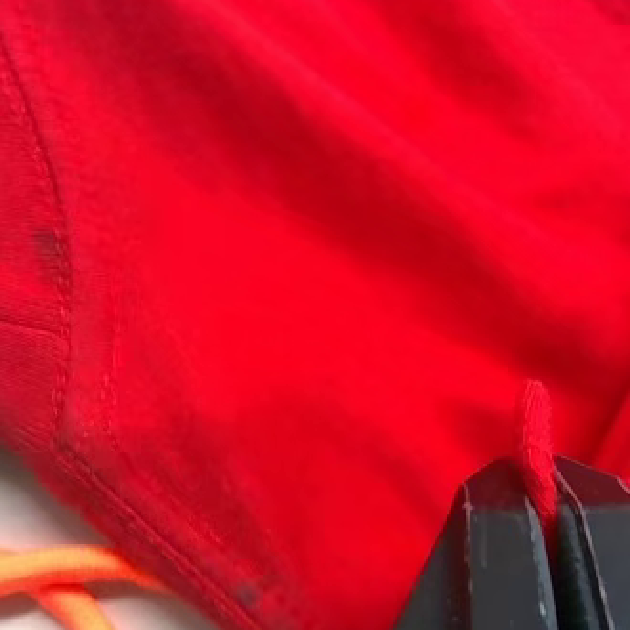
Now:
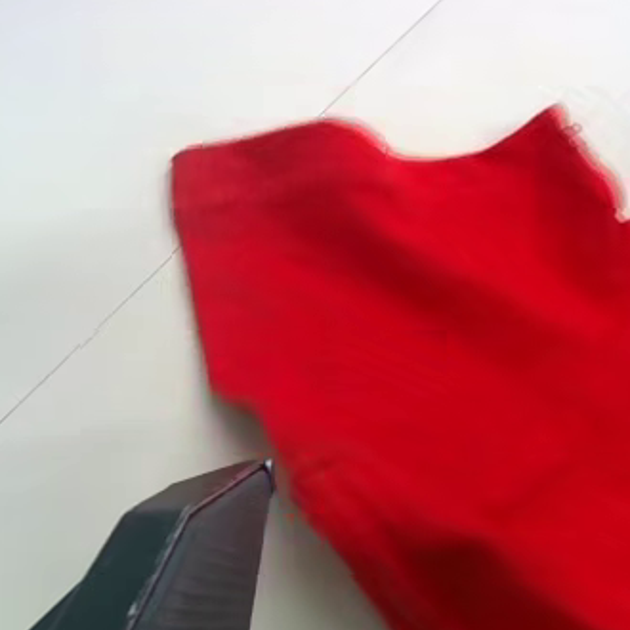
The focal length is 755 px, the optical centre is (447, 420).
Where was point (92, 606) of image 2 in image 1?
on the gripper
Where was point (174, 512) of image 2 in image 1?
on the gripper
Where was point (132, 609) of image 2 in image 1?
on the gripper
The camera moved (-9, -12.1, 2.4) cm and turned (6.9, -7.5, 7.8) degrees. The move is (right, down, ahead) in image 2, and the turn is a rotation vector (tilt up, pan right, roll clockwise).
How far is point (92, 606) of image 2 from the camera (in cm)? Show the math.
In image 1: it moves with the camera, so can't triangulate
Depth by eye ≈ 6.3 cm
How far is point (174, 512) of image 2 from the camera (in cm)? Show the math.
In image 1: it moves with the camera, so can't triangulate
Depth by eye ≈ 7.4 cm
